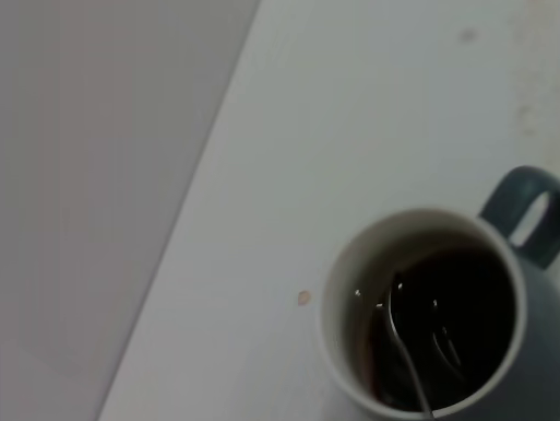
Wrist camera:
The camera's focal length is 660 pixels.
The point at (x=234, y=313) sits 388 mm from the camera.
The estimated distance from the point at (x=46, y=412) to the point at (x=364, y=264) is 220 mm.
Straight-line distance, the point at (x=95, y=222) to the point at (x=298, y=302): 133 mm.
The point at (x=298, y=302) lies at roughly 368 mm from the camera.
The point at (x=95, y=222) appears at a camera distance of 403 mm.
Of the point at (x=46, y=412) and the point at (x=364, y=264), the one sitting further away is the point at (x=46, y=412).
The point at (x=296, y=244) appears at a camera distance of 383 mm.
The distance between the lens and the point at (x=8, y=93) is 345 mm.
